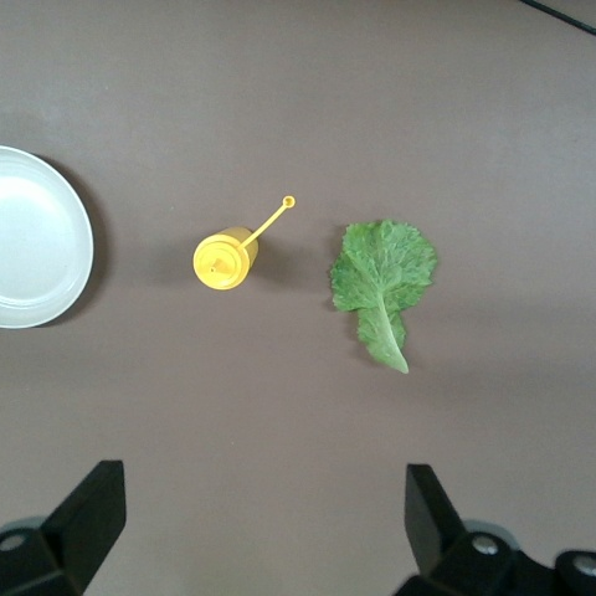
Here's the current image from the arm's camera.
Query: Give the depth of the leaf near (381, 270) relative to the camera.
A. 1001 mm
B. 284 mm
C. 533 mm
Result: C.
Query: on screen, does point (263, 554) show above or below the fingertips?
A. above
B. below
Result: B.
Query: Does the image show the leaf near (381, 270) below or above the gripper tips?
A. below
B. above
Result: B.
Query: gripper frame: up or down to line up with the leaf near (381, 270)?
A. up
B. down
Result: A.
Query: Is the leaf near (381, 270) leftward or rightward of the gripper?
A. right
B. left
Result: A.
